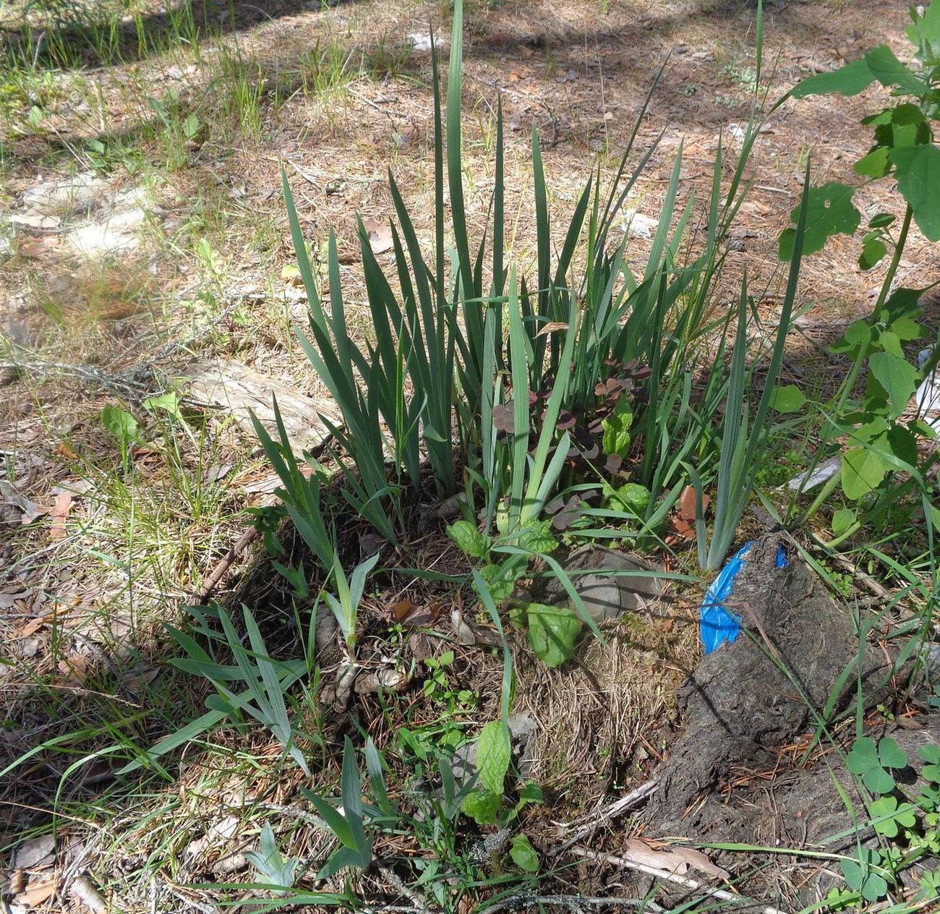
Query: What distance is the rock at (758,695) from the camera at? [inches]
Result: 28.9 in
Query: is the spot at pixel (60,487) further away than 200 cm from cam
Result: no
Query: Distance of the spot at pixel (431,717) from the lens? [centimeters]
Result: 74.7 cm
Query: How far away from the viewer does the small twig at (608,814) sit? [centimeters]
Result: 71.4 cm
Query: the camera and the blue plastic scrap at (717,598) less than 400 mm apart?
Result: no
